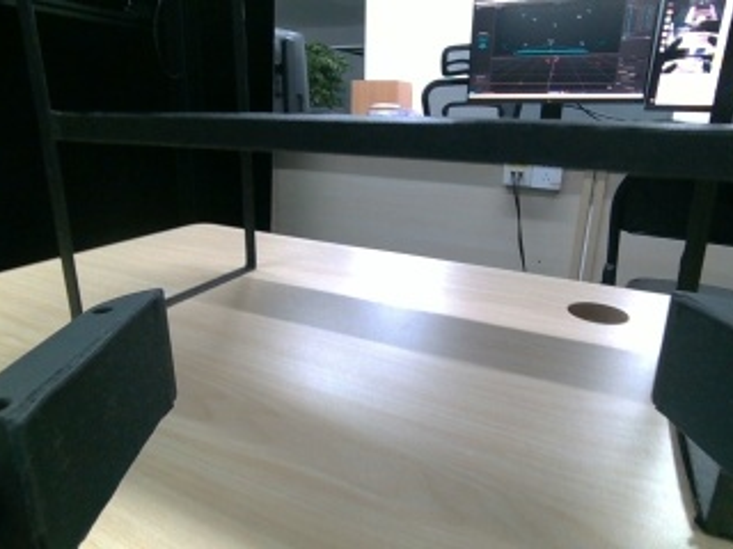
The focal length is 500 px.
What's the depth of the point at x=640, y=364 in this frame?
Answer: 14.8 inches
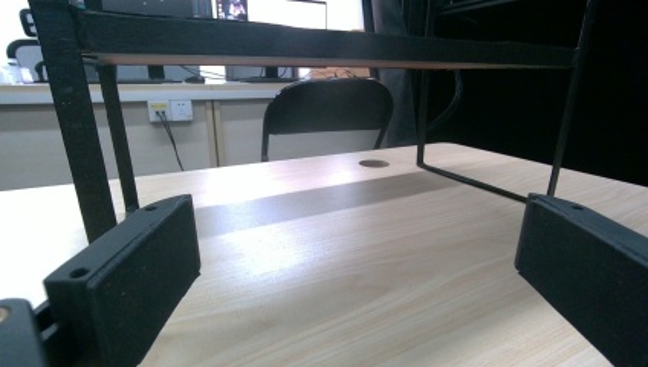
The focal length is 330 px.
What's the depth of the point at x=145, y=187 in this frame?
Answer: 17.9 inches
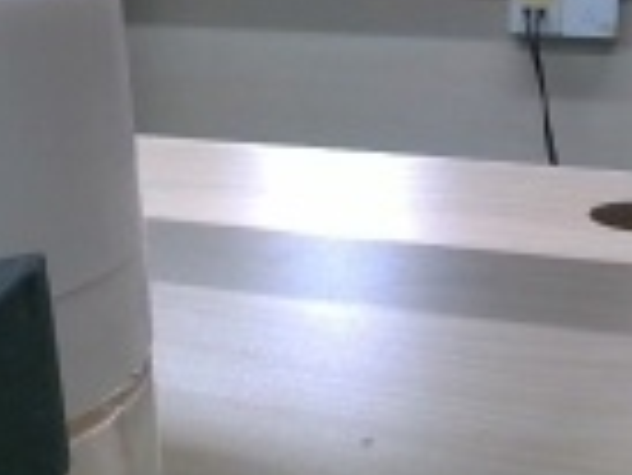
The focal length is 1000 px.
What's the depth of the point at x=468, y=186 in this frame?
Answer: 22.6 inches
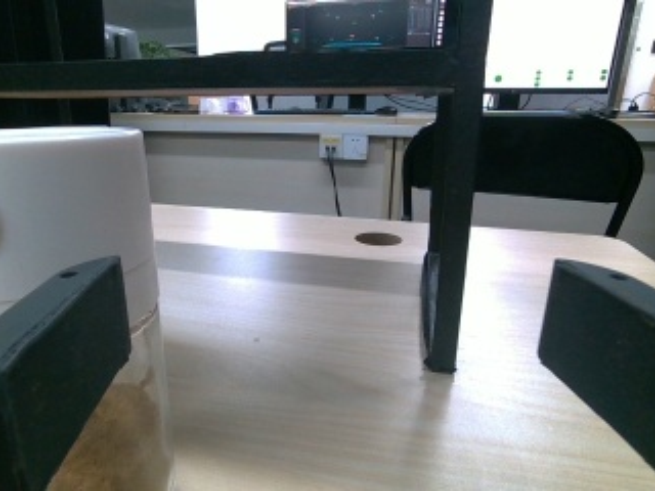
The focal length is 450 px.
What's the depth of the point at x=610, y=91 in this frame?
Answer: 65.5 inches
